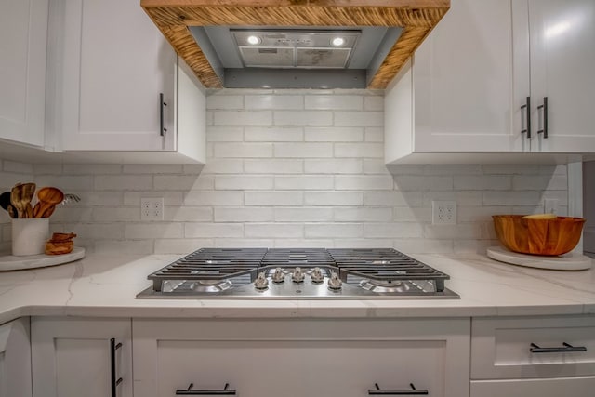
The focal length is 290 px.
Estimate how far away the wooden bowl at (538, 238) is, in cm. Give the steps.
Opposite edges: (494, 230), (582, 230)
Real span ≈ 36.1 cm
Apparent span = 582 − 494 = 88 px
Depth = focal length × real span / apparent span = 290 × 36.1 / 88 = 119.0 cm
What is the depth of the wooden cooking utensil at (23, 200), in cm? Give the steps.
Opposite edges: (23, 182), (23, 218)
Real span ≈ 14.8 cm
Apparent span = 218 − 182 = 36 px
Depth = focal length × real span / apparent span = 290 × 14.8 / 36 = 119.2 cm
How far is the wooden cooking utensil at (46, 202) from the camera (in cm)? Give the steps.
Opposite edges: (36, 198), (64, 198)
Real span ≈ 12.0 cm
Apparent span = 64 − 36 = 28 px
Depth = focal length × real span / apparent span = 290 × 12.0 / 28 = 124.3 cm
